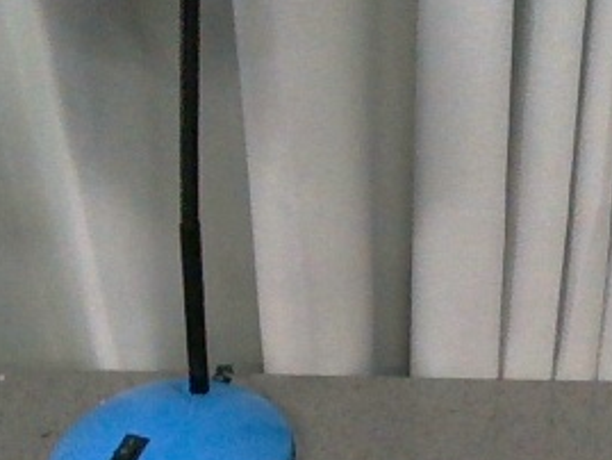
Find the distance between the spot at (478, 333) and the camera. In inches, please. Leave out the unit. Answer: 23.4
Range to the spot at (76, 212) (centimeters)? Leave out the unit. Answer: 59.6
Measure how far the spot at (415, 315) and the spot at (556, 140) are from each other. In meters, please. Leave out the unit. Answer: 0.159
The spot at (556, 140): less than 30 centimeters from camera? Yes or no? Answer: No
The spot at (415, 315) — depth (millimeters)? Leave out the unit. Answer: 614
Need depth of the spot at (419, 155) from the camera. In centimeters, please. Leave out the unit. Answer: 55.9
